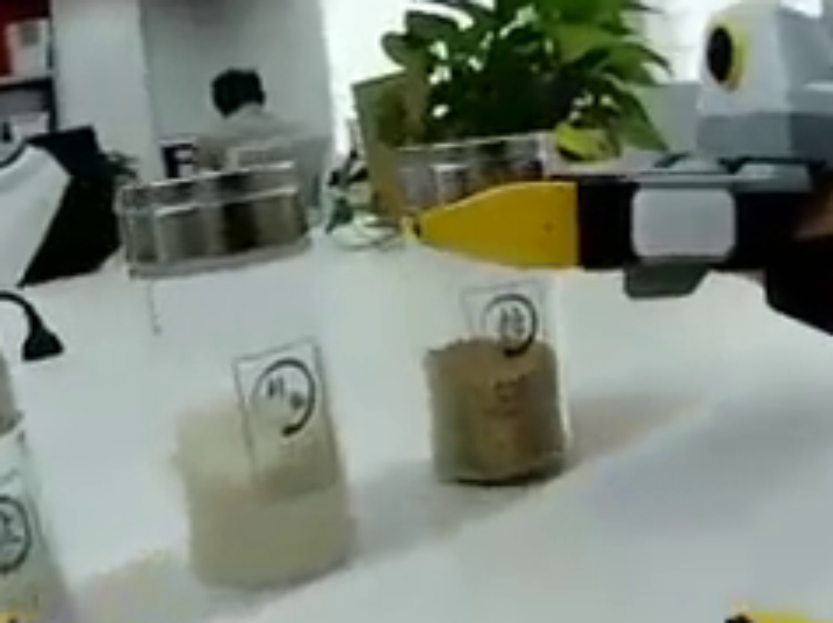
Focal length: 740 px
From the image, the width of the seasoning bottle at (x=215, y=243) is estimated at 45 mm.
Of the seasoning bottle at (x=215, y=243) and the potted plant at (x=526, y=68), the lower depth value goes to the seasoning bottle.
